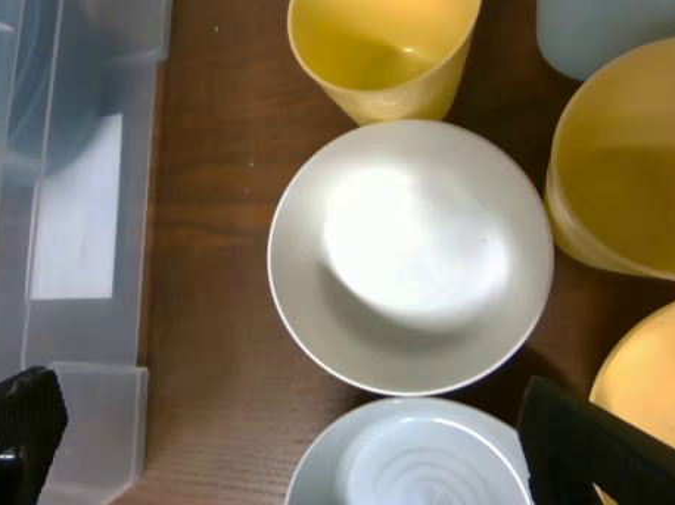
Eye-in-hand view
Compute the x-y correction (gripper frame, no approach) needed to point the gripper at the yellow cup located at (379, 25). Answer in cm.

You'd move 4.7 cm right and 6.9 cm up.

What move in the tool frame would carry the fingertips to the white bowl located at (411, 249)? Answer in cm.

It's 6.4 cm right, 3.6 cm down and 14.9 cm forward.

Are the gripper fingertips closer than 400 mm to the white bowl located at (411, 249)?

Yes.

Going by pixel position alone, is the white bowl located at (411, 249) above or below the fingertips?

The white bowl located at (411, 249) appears above the fingertips in the photo.

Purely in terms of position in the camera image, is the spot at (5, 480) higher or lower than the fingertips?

In the camera image, the spot at (5, 480) appears lower than the fingertips.

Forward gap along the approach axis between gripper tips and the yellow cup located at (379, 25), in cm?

The yellow cup located at (379, 25): 19.6 cm.

